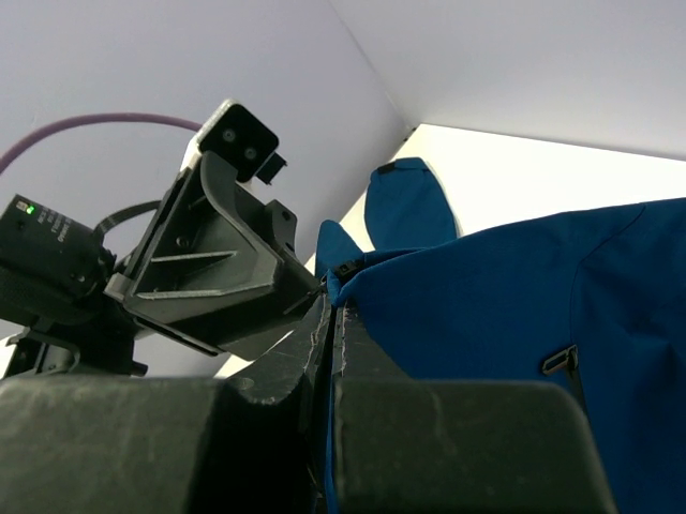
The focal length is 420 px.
Comparing how far the point at (x=283, y=169) and the point at (x=28, y=319) are from the camera, the nearer is the point at (x=28, y=319).
Relative to the point at (x=363, y=287), the point at (x=578, y=15) is further back by 286 mm.
A straight line from the point at (x=283, y=169) to the point at (x=578, y=15) would be 501 mm long.
The depth of the point at (x=55, y=157) minus the depth of the point at (x=182, y=306) comes out to 401 mm.
The estimated depth of the point at (x=598, y=121) from the camera is 525 mm.
